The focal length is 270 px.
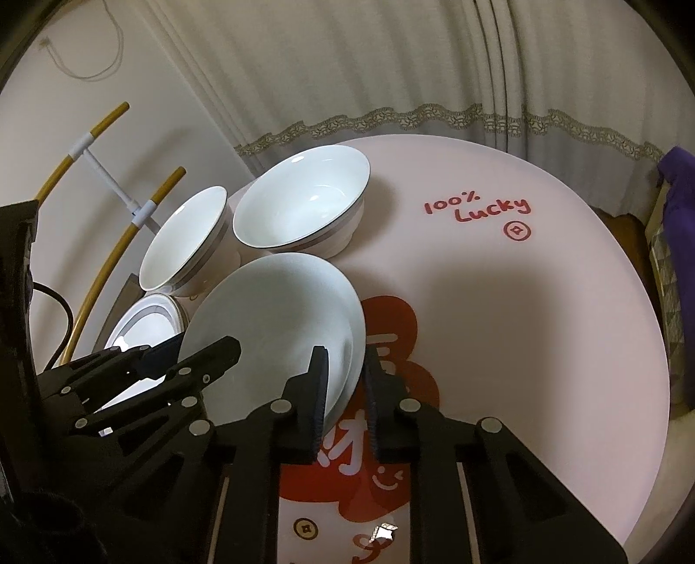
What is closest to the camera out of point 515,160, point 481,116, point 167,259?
point 515,160

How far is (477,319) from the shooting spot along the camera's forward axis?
0.512 ft

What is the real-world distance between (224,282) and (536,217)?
0.25 meters

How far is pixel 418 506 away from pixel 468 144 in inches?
12.77

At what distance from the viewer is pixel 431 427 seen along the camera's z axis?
66 millimetres

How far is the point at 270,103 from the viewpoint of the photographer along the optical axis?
111.3 centimetres

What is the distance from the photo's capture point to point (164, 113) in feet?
3.53

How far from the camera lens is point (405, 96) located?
0.87 metres

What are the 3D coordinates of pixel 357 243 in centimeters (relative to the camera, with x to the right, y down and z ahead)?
(1.5, -3.7, 22.8)

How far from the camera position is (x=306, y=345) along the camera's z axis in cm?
17.1

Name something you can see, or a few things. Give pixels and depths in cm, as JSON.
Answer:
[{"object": "worktop", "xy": [521, 304], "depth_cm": 14.8}]

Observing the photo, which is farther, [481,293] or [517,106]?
[517,106]

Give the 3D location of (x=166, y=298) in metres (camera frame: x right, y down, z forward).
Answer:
(-0.174, 0.012, 0.226)

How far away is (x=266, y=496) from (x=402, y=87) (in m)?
1.19

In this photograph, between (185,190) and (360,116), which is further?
(185,190)

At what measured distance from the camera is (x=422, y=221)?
0.21 meters

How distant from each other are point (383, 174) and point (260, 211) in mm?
137

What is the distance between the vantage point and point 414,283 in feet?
0.62
